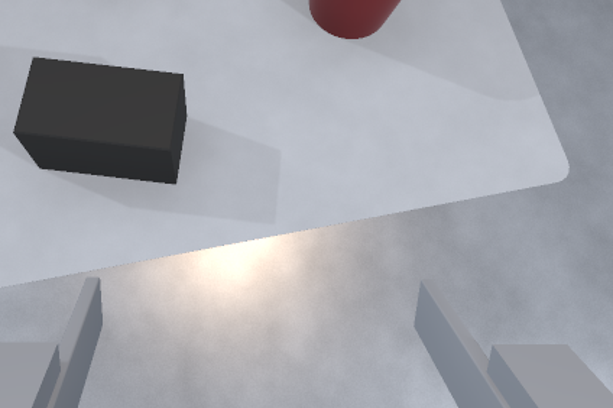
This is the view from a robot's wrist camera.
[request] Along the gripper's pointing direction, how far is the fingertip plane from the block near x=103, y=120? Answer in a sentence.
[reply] In the pointing direction, the distance still to close between the jaws and the block near x=103, y=120 is 18.4cm.
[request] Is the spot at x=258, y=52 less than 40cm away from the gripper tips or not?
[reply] Yes.
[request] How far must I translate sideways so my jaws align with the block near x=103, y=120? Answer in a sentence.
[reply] The TCP must translate sideways to align with the block near x=103, y=120, by 6.8cm left.
